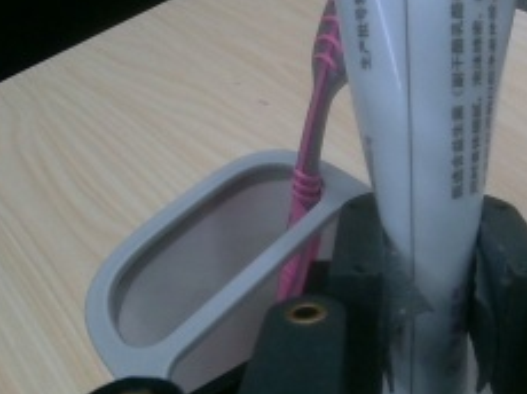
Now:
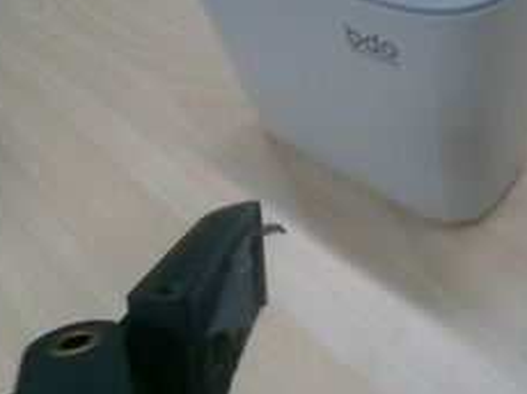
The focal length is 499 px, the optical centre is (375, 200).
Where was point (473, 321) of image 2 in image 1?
out of view
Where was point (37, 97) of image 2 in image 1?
out of view
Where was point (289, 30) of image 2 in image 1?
out of view
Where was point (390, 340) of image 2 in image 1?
out of view
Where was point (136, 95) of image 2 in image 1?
[85, 317]
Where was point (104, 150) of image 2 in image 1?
out of view
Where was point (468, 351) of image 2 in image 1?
out of view
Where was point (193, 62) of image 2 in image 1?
hidden
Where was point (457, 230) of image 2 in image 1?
out of view
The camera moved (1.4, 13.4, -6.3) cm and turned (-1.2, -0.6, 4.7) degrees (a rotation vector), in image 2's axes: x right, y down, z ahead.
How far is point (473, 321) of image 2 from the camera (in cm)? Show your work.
Same point in image 1: out of view, so can't triangulate
Depth ≈ 20.2 cm
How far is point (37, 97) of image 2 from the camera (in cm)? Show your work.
Same point in image 1: out of view, so can't triangulate
Depth ≈ 33.1 cm
